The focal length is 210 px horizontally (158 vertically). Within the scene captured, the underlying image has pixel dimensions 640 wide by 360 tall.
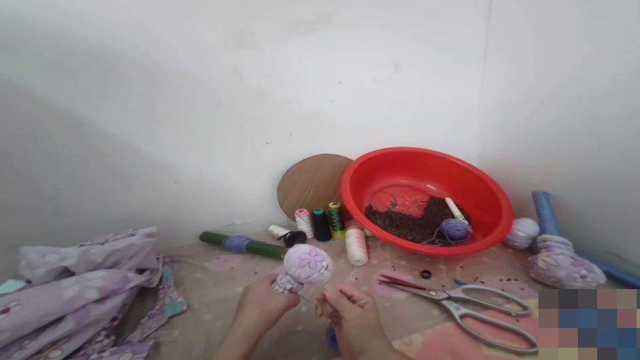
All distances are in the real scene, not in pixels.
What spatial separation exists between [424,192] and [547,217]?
27.6 centimetres

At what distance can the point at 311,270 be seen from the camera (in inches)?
12.16

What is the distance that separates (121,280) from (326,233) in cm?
40.8

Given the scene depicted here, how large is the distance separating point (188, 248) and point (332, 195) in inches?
17.34

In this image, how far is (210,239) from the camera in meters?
0.611

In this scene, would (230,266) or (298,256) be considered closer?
(298,256)

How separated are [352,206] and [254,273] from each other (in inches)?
11.68

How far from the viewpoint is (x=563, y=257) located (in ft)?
1.115

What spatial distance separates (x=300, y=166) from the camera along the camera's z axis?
56.9cm

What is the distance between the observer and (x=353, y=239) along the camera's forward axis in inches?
20.28

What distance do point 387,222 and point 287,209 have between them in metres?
0.272

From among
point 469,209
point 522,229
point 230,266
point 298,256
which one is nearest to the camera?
point 298,256

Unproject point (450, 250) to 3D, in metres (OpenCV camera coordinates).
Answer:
(0.251, 0.181, 0.399)

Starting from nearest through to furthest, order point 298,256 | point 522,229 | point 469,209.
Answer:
point 298,256
point 522,229
point 469,209

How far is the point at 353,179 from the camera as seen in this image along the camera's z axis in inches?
21.09

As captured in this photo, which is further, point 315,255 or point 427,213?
point 427,213

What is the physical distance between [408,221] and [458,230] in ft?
0.419

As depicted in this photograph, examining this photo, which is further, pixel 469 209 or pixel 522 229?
pixel 469 209

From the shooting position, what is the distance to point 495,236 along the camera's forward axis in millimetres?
415

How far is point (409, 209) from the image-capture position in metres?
0.605

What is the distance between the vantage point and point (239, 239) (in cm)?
56.6

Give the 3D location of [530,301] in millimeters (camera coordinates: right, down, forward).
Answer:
(336, 258, 328)

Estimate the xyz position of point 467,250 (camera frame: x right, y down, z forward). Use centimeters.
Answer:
(28.3, 18.1, 39.9)
